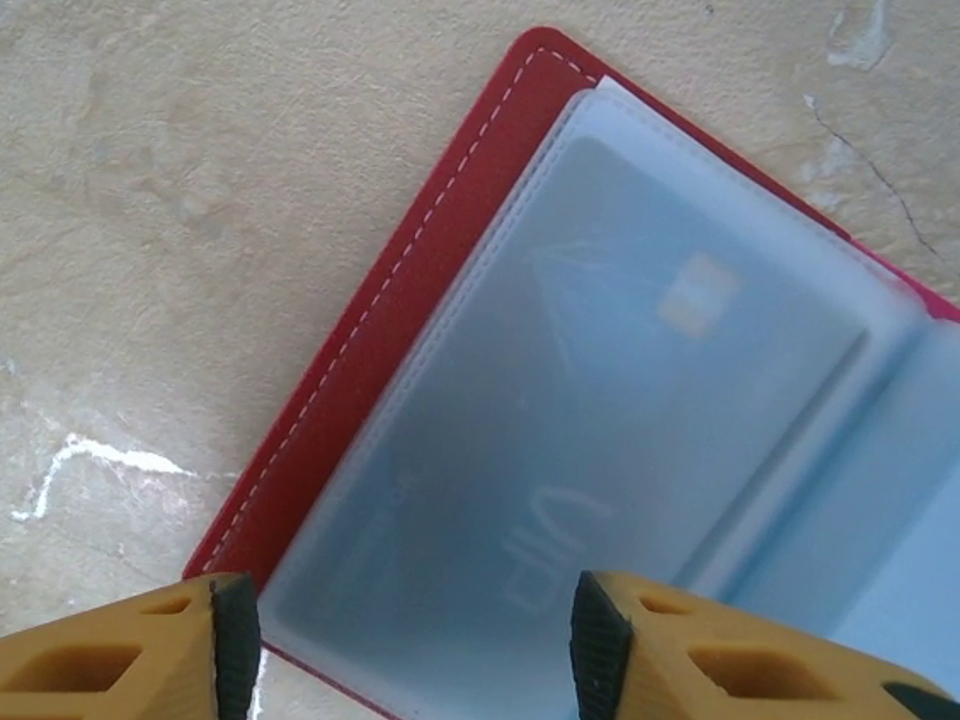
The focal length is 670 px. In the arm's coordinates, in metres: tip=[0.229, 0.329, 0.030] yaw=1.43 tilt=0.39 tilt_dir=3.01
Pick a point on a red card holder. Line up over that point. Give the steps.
Red card holder: at (382, 322)
Spot straight below the gripper: (417, 575)
Offset right in the image ~ -0.005 m
Offset up in the image ~ 0.040 m
Image right, in the arm's axes = (cos(yaw), sin(yaw)) = (cos(1.43), sin(1.43)) = (0.140, 0.990)
Image up, in the arm's axes = (-sin(yaw), cos(yaw)) = (-0.990, 0.140)
Move = offset right * image right + offset up * image up = -0.005 * (0.140, 0.990) + 0.040 * (-0.990, 0.140) = (-0.040, 0.001) m
New position = tip + move = (0.229, 0.329) + (-0.040, 0.001) = (0.189, 0.330) m
Distance to move = sqrt((-0.040)**2 + 0.001**2) = 0.040 m
Lined up before the move (within 0.02 m)? 0.040 >= 0.02, so no
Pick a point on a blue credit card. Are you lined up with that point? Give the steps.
Blue credit card: at (622, 400)
Spot straight below the gripper: (417, 575)
Offset right in the image ~ 0.031 m
Offset up in the image ~ 0.028 m
Image right, in the arm's axes = (cos(yaw), sin(yaw)) = (cos(1.43), sin(1.43)) = (0.140, 0.990)
Image up, in the arm's axes = (-sin(yaw), cos(yaw)) = (-0.990, 0.140)
Move = offset right * image right + offset up * image up = 0.031 * (0.140, 0.990) + 0.028 * (-0.990, 0.140) = (-0.023, 0.035) m
New position = tip + move = (0.229, 0.329) + (-0.023, 0.035) = (0.206, 0.364) m
Distance to move = sqrt((-0.023)**2 + 0.035**2) = 0.042 m
Lined up (within 0.02 m)? 0.042 >= 0.02, so no
